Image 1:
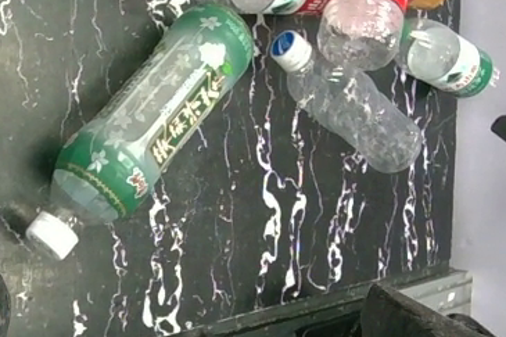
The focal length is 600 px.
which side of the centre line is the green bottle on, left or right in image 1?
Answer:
Left.
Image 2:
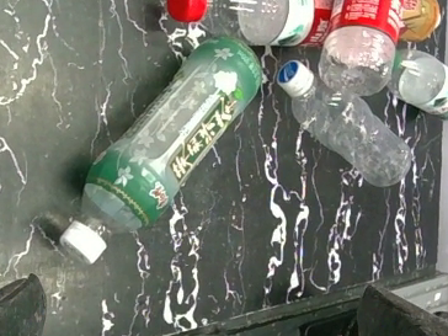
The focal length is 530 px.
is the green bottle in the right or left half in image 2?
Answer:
Left.
